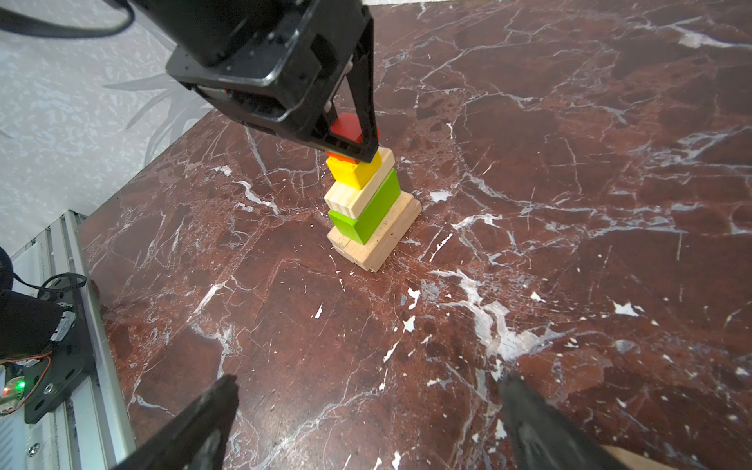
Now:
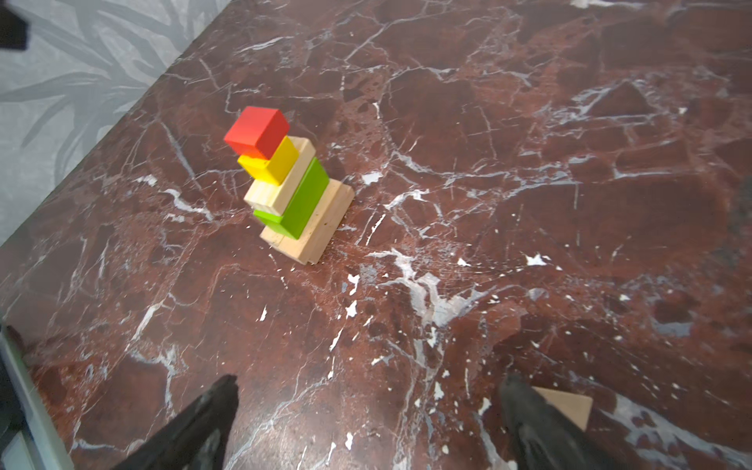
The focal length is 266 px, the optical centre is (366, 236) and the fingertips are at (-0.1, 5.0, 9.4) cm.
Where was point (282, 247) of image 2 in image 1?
[348, 250]
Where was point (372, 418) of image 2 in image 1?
[423, 442]
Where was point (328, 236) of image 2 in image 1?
[391, 246]
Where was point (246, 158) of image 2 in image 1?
[334, 159]
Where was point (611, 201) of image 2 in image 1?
[725, 258]
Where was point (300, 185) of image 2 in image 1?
[376, 192]
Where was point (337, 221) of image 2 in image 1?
[402, 233]
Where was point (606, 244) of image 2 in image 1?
[717, 306]
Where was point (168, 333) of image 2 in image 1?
[227, 313]
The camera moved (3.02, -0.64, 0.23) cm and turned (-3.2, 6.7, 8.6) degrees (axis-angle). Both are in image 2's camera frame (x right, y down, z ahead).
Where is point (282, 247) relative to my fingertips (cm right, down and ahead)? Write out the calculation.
In image 1: (348, 250)
Lens distortion: small
Without the rotation = (348, 250) rotated by (3.2, -6.7, -8.6) degrees = (318, 240)
Shift in x = 318 - 282 = 36 px
Pixels from centre = 318 - 366 = -48 px
Depth = (focal length * move right - pixels from centre * move ahead) / shift = (266 * 3.02 - (-48) * 0.23) / 36 = (803.32 - (-11.04)) / 36 = 814.36 / 36 = 22.6 cm
Right of the camera = (x - centre x) * depth / focal length = (282 - 366) * 22.6 / 266 = -7.1 cm
Down from the camera = (y - centre y) * depth / focal length = (247 - 236) * 22.6 / 266 = 0.9 cm
From the fingertips = (right, down, depth) - fingertips = (-7.1, 0.9, 22.6) - (-0.1, 5.0, 9.4) = (-7.0, -4.1, 13.2) cm
Between the fingers? no
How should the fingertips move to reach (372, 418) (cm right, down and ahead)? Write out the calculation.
In image 1: (423, 442)
Lens distortion: small
Without the rotation = (423, 442) rotated by (3.2, -6.7, -8.6) degrees = (417, 407)
Shift in x = 417 - 372 = 45 px
Pixels from centre = 417 - 366 = 51 px
Depth = (focal length * move right - pixels from centre * move ahead) / shift = (266 * 3.02 - 51 * 0.23) / 45 = (803.32 - 11.73) / 45 = 791.59 / 45 = 17.6 cm
Right of the camera ~ 0.4 cm
Down from the camera ~ 11.3 cm
From the fingertips = (right, down, depth) - fingertips = (0.4, 11.3, 17.6) - (-0.1, 5.0, 9.4) = (0.5, 6.3, 8.2) cm
Between the fingers? no
